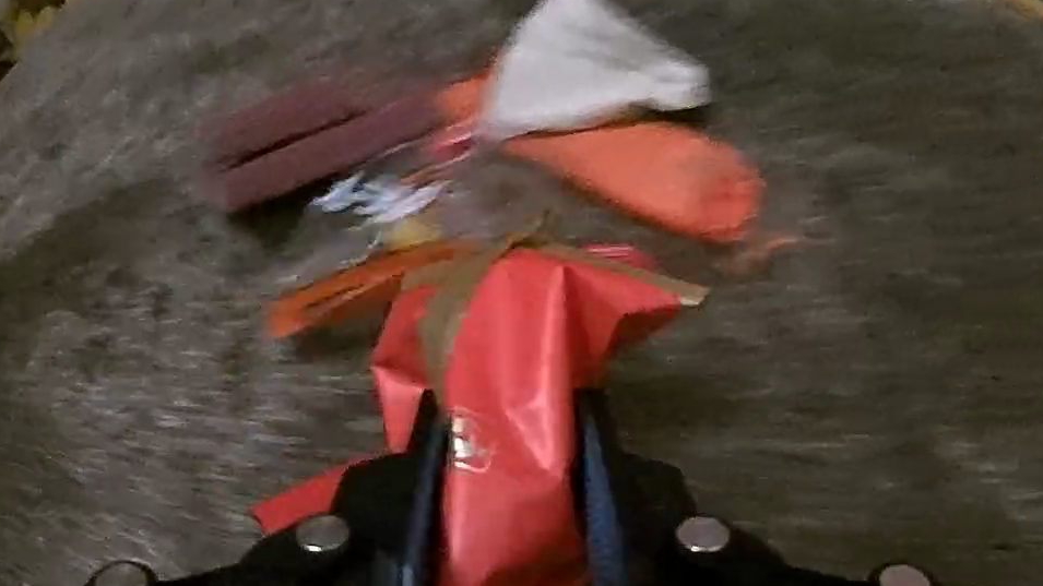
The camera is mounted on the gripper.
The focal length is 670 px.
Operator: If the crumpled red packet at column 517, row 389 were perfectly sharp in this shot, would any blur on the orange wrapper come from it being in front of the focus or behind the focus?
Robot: Behind the focus.
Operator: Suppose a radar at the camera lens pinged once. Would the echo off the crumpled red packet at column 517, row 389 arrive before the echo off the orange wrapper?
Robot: Yes.
